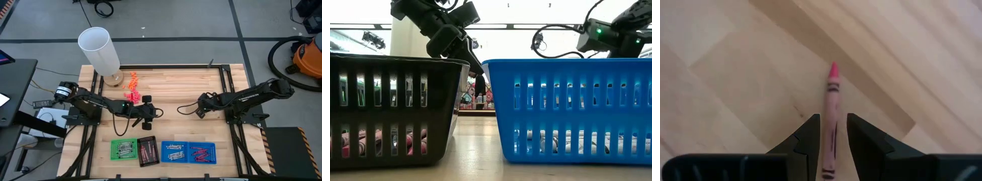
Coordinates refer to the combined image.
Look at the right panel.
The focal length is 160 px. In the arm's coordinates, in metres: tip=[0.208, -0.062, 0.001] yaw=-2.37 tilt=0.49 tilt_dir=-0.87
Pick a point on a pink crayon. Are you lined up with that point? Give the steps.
Pink crayon: pixel (832, 118)
Where the gripper would land: (833, 118)
Offset right in the image: about -0.001 m
Offset up in the image: about 0.001 m
Image right, in the arm's axes = (cos(yaw), sin(yaw)) = (cos(-2.37), sin(-2.37)) = (-0.717, -0.697)
Image up, in the arm's axes = (-sin(yaw), cos(yaw)) = (0.697, -0.717)
Move = offset right * image right + offset up * image up = -0.001 * (-0.717, -0.697) + 0.001 * (0.697, -0.717) = (0.001, 0.000) m
Goal = tip + move = (0.208, -0.062) + (0.001, 0.000) = (0.209, -0.062) m
Distance to move = sqrt(0.001^2 + 0.000^2) = 0.001 m
Lined up (within 0.02 m)? 0.001 < 0.02, so yes
